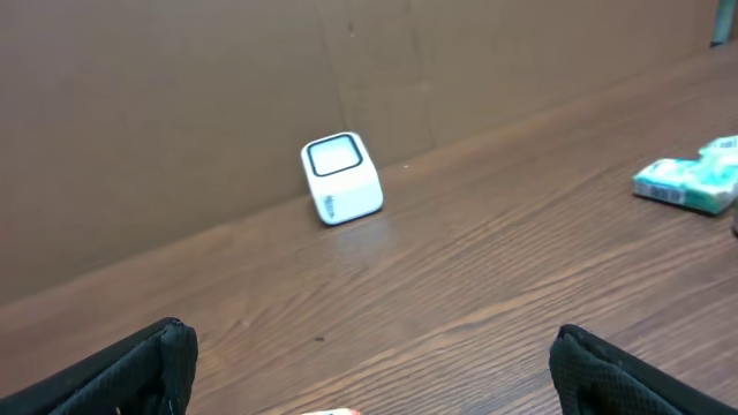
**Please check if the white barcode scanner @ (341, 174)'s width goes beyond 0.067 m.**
yep

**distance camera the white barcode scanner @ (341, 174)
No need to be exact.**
0.50 m

